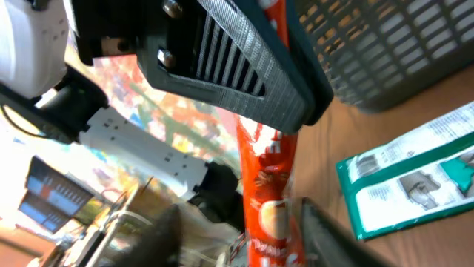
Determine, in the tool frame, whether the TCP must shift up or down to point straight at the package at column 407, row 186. Move down.
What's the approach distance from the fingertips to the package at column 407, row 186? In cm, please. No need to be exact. Roughly 17 cm.
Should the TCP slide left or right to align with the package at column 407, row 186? Easy: right.
